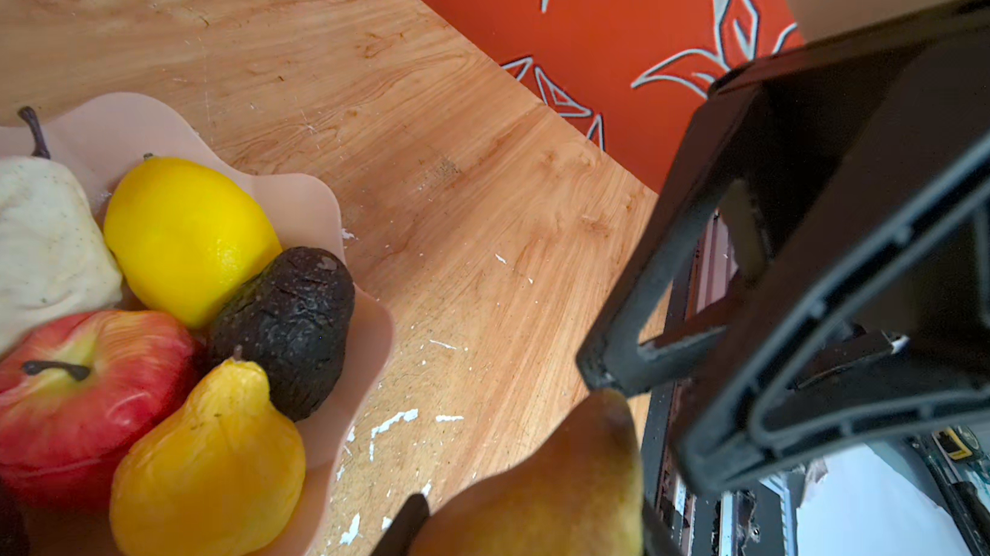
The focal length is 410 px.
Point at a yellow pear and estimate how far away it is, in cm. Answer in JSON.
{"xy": [209, 466], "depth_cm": 13.2}
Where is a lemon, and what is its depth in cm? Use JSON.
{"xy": [183, 233], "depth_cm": 18.3}
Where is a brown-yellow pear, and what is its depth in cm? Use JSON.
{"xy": [536, 536], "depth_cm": 6.4}
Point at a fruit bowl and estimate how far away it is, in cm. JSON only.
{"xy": [309, 196], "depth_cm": 24.1}
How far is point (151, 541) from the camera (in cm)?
12.4
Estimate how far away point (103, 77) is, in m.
0.29
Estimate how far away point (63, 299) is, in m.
0.16
